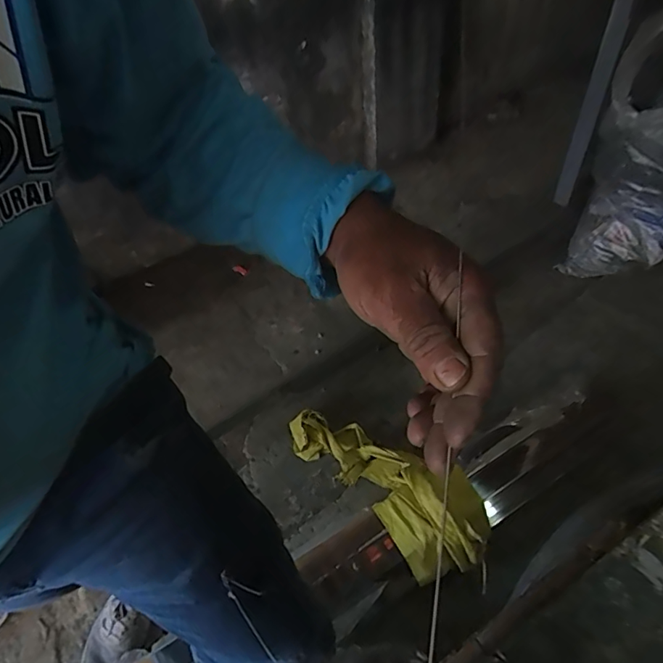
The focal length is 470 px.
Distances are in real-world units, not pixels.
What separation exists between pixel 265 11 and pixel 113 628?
1.541 metres

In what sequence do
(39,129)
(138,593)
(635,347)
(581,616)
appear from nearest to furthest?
1. (39,129)
2. (581,616)
3. (138,593)
4. (635,347)

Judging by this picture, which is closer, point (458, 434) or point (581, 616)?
point (458, 434)

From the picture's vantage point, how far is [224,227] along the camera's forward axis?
0.330 meters

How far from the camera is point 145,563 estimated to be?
0.415 m

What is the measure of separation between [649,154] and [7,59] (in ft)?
4.016

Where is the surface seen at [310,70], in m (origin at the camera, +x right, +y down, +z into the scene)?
(-0.065, -0.816, 1.483)

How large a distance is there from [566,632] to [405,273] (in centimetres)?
21.6

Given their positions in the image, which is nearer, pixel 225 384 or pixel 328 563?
pixel 328 563

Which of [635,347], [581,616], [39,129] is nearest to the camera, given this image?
[39,129]

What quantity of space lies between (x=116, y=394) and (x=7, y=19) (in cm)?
29.8

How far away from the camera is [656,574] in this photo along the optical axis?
0.273 meters

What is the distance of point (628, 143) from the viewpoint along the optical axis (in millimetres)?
1079

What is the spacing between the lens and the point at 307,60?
1466mm

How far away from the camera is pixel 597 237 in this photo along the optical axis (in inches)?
51.74

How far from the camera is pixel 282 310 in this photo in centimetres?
147.0

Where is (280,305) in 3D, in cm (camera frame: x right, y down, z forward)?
(-16.0, -8.3, 148.8)

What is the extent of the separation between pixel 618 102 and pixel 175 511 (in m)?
1.190

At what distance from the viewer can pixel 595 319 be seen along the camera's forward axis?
3.857 feet

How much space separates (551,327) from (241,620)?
105.1 cm

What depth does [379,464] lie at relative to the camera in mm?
1059

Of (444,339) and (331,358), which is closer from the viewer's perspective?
(444,339)

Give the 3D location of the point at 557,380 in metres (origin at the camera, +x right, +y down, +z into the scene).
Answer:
(0.461, 0.100, 0.968)
